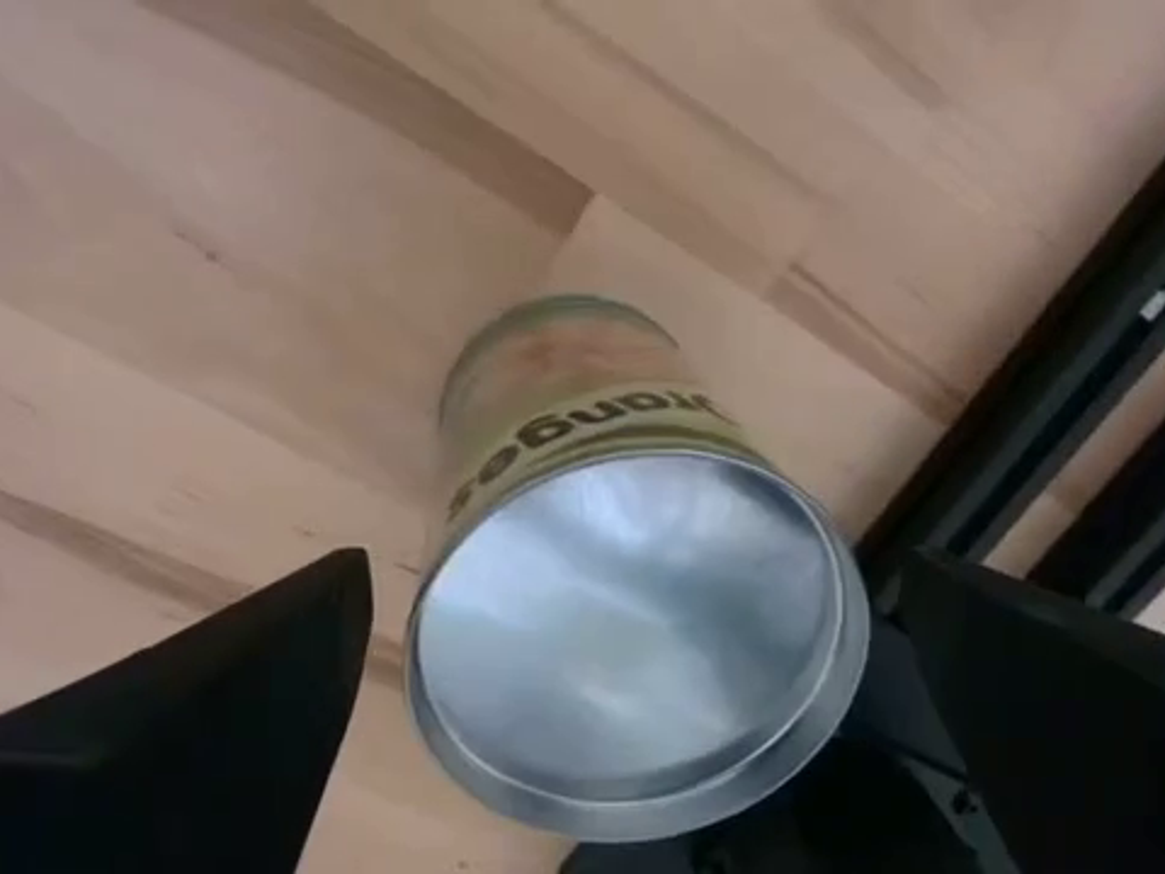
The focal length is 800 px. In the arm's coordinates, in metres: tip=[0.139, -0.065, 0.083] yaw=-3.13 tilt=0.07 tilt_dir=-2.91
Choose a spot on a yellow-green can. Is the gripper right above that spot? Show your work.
Yellow-green can: pixel (629, 610)
Where the gripper would land: (641, 543)
Gap right in the picture ≈ -0.001 m
Gap up in the picture ≈ -0.012 m
Picture right, in the arm's axes = (cos(yaw), sin(yaw)) = (cos(-3.13), sin(-3.13)) = (-1.000, -0.012)
Picture up, in the arm's axes = (-sin(yaw), cos(yaw)) = (0.012, -1.000)
Move = gap right × picture right + gap up × picture up = -0.001 × (-1.000, -0.012) + (-0.012) × (0.012, -1.000) = (0.001, 0.012) m
Target = tip + move = (0.139, -0.065) + (0.001, 0.012) = (0.140, -0.053) m
Length of the move = √(0.001² + 0.012²) = 0.012 m
Lined up (within 0.02 m)? 0.012 < 0.02, so yes
